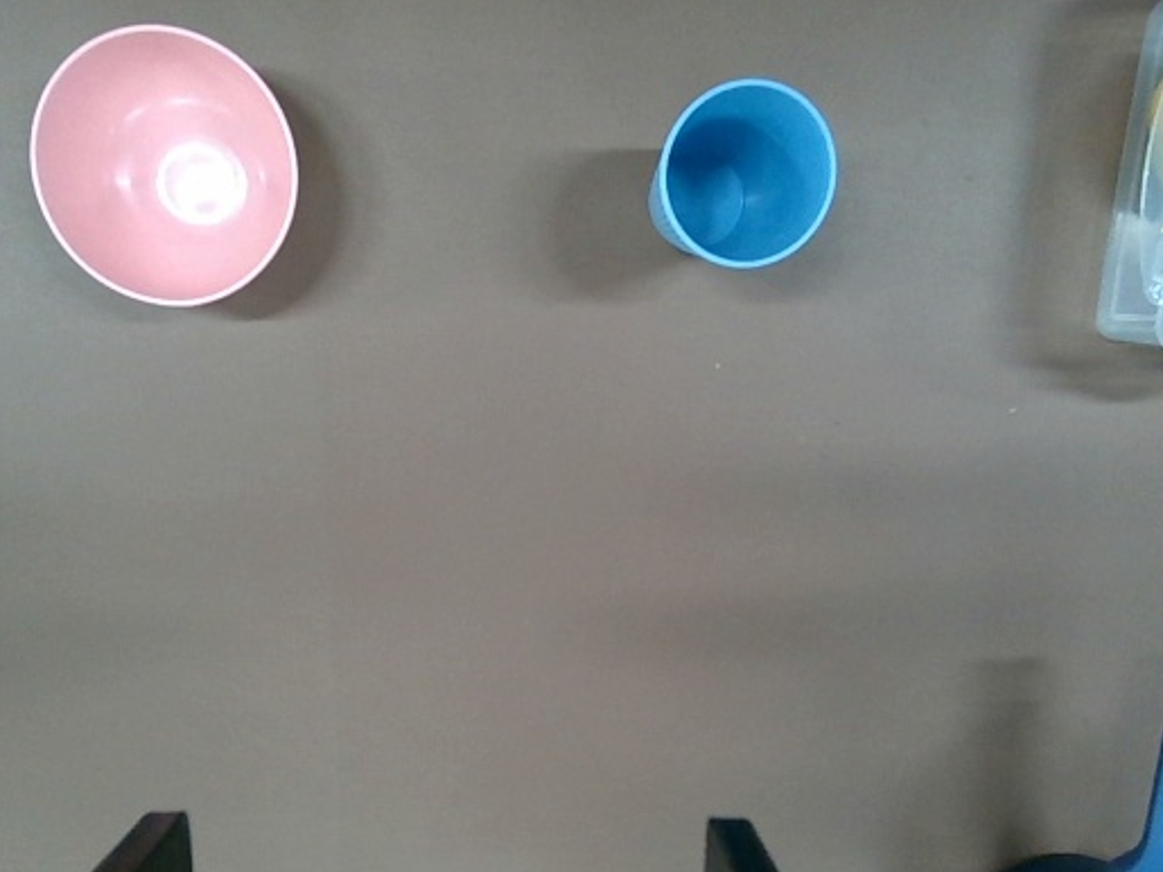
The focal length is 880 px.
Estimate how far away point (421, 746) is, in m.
0.581
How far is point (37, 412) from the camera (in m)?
0.521
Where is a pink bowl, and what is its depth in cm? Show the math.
Position in the image: (161, 143)
Edges: (72, 255), (254, 73)
Size in the image = sqrt((254 - 72)^2 + (255 - 73)^2) = 257 px
Real size ≈ 13.5 cm
Depth = focal length * real size / size in the image = 880 * 13.5 / 257 = 46.2 cm
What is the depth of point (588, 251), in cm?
50.8
